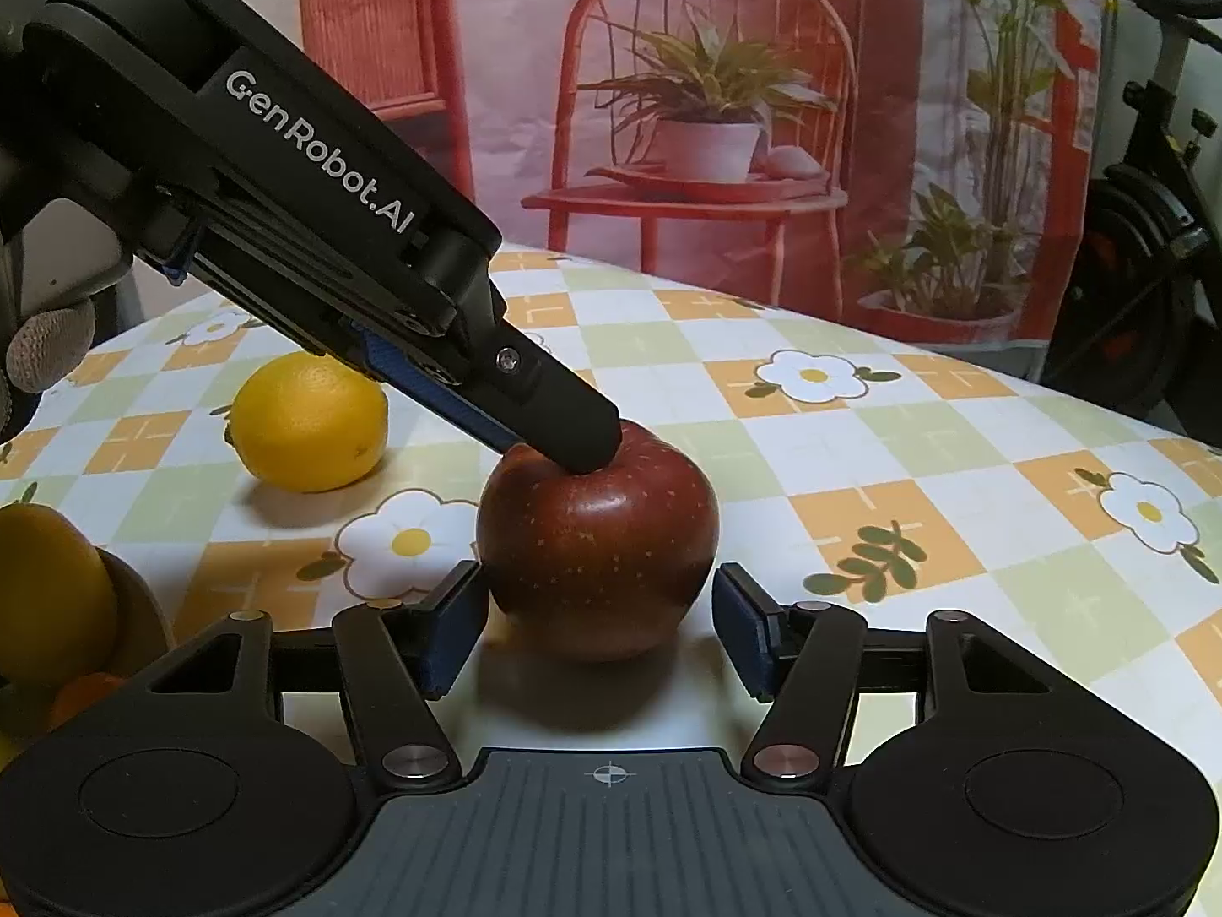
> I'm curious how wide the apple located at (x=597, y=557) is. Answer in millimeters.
roughly 51 millimeters
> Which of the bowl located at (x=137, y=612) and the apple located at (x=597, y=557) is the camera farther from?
The bowl is the farther one.
